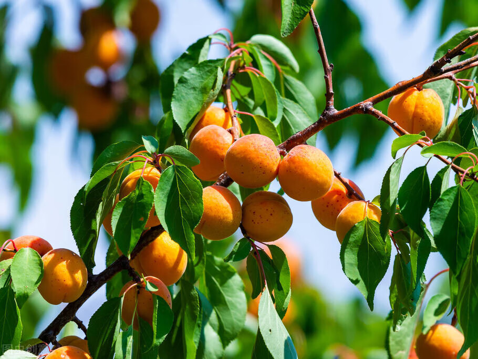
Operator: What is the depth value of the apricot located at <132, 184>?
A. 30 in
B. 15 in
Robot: A.
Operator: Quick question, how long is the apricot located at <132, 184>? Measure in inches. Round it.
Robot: 2 in
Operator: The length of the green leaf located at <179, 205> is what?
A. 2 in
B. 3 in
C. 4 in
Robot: B.
